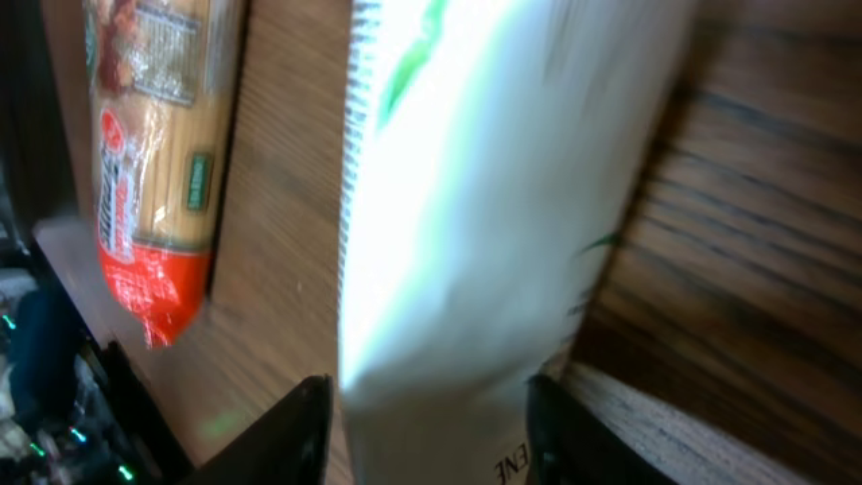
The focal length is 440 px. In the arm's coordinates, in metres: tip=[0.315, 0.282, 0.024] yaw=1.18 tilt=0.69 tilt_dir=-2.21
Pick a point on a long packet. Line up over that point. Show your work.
Long packet: at (163, 42)
Going straight down, the gripper lands at: (426, 400)
Error right in the picture: about -0.129 m
Error up in the picture: about 0.085 m
Picture right, in the arm's axes = (cos(yaw), sin(yaw)) = (cos(1.18), sin(1.18)) = (0.381, 0.925)
Picture up, in the arm's axes = (-sin(yaw), cos(yaw)) = (-0.925, 0.381)
Move = error right * picture right + error up * picture up = -0.129 * (0.381, 0.925) + 0.085 * (-0.925, 0.381) = (-0.128, -0.087) m
New position = tip + move = (0.315, 0.282) + (-0.128, -0.087) = (0.187, 0.195) m
Length of the move = sqrt((-0.128)^2 + (-0.087)^2) = 0.155 m
Lined up to begin with (within 0.02 m)? 0.155 >= 0.02, so no
